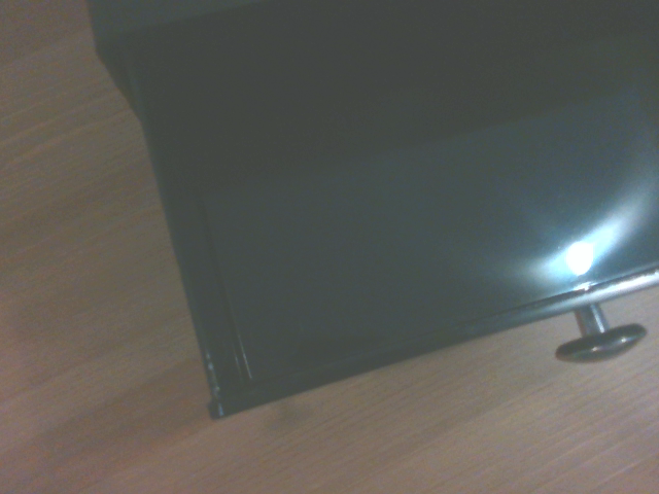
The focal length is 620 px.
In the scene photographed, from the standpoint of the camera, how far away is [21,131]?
276 millimetres

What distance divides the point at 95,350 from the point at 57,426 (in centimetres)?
3.3

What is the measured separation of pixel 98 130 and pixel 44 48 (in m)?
0.046

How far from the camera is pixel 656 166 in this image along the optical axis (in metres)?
0.251

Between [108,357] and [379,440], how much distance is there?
0.385 feet

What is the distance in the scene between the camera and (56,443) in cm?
25.4

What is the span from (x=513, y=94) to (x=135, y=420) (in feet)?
0.665

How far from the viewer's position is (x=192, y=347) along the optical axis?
26.2 centimetres

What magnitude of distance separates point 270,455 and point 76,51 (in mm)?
198

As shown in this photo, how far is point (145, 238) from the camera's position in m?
0.270

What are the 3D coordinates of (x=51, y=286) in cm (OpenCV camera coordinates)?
(-11.6, 1.4, 26.5)

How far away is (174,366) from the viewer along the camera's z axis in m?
0.261

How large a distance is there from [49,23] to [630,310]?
0.943 ft

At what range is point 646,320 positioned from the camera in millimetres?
270

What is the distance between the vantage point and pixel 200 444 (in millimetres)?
256

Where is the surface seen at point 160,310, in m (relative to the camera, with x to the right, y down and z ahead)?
(-0.070, 0.024, 0.265)

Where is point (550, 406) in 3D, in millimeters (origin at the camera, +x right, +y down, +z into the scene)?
(94, 64, 263)

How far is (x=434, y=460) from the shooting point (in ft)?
0.845
